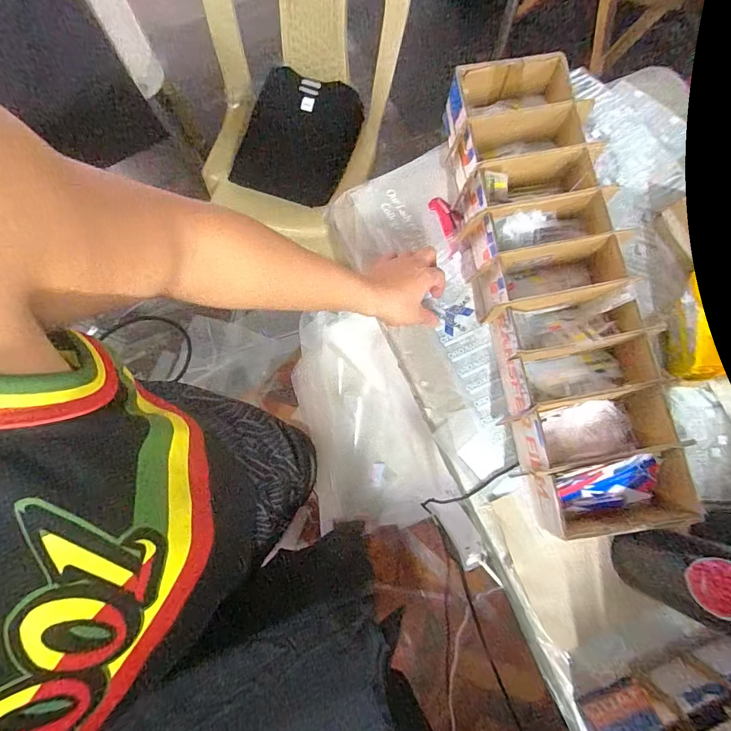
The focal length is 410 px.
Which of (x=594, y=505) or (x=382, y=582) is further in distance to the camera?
(x=382, y=582)

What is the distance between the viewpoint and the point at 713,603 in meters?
0.353

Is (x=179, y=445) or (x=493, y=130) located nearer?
(x=179, y=445)

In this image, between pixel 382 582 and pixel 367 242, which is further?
pixel 382 582

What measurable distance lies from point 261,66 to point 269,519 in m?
1.091

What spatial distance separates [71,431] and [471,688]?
1345 millimetres

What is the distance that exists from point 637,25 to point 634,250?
1.465 metres

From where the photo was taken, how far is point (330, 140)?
1.073m

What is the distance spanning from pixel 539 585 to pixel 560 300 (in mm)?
347

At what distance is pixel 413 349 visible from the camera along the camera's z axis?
56.5 centimetres

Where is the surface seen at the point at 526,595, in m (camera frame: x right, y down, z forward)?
(0.192, 0.274, 0.493)

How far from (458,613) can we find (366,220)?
1.146 metres

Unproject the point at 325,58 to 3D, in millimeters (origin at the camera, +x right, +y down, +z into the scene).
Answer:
(-96, -733, 985)

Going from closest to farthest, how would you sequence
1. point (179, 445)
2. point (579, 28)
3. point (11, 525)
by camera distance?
point (11, 525), point (179, 445), point (579, 28)

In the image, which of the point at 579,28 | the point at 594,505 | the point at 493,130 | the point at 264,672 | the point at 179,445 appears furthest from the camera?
the point at 579,28

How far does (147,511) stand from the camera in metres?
0.205

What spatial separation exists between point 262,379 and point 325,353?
38.8cm

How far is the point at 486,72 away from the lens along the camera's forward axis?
1.914ft

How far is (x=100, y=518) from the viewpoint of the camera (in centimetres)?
16.9

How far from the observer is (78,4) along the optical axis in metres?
0.688

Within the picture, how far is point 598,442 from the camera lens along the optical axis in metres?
0.511

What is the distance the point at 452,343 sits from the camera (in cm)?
56.7

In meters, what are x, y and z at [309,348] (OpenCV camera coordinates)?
(-0.142, -0.043, 1.046)
